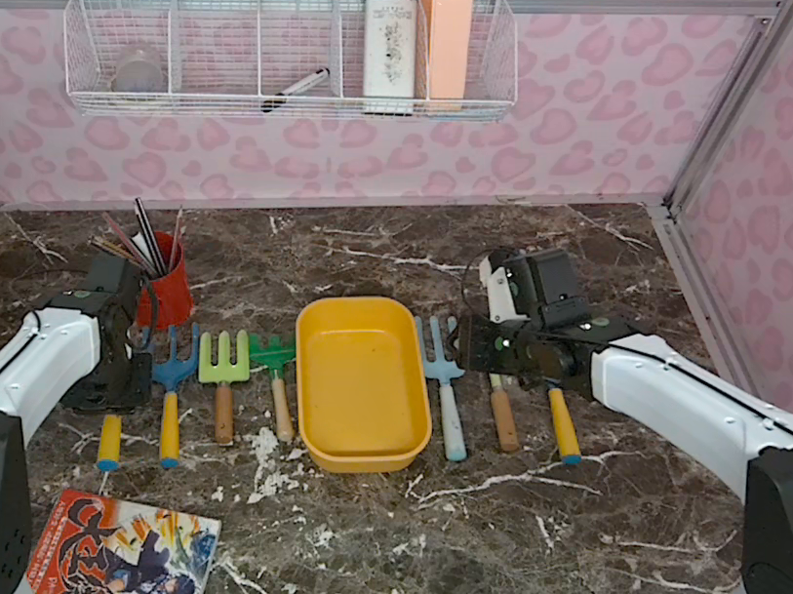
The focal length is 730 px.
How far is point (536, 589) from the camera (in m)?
0.838
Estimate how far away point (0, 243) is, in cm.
119.4
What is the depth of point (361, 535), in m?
0.879
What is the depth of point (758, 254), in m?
1.082
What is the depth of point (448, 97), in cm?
90.5
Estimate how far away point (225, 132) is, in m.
1.169
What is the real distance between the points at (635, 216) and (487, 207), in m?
0.244
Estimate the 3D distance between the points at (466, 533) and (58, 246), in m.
0.757
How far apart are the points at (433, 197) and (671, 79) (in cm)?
40.0
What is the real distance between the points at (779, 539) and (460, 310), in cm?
64.7
